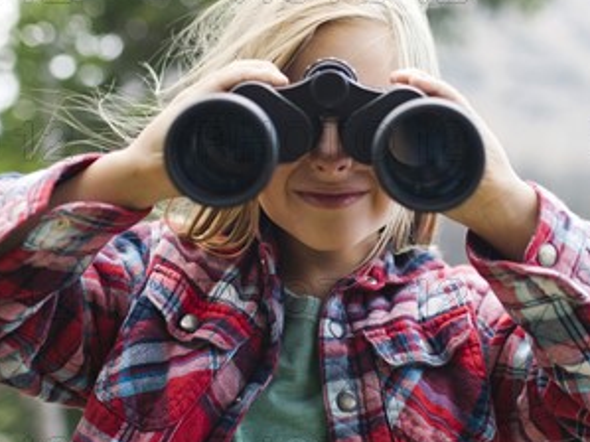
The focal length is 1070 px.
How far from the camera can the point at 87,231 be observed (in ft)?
3.61

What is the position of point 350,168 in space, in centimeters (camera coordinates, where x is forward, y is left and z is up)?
(119, -6, 6)

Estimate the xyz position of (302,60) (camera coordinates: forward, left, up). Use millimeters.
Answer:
(1295, -10, 195)

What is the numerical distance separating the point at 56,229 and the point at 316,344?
1.09 ft

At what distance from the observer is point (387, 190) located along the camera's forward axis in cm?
104

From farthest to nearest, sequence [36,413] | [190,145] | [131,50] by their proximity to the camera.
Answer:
[36,413]
[131,50]
[190,145]

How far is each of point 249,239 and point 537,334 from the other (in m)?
0.38

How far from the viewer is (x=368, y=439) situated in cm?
117

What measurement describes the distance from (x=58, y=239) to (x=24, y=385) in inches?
7.6

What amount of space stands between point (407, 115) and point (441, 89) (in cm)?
8

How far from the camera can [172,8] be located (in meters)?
4.22

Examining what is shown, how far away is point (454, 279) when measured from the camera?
1294 mm

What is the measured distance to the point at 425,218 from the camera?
1399 mm

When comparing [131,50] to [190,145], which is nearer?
[190,145]

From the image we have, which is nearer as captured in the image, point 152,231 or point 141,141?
point 141,141

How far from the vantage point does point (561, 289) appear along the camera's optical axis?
1.04 m

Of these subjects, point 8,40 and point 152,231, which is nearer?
point 152,231

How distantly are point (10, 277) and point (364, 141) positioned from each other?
386mm

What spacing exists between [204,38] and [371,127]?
57 centimetres

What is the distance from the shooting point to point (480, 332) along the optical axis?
123cm

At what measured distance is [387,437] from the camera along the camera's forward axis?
1170mm

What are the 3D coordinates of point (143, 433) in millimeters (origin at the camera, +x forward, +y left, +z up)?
(1158, 160, -225)

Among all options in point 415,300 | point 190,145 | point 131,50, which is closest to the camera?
point 190,145
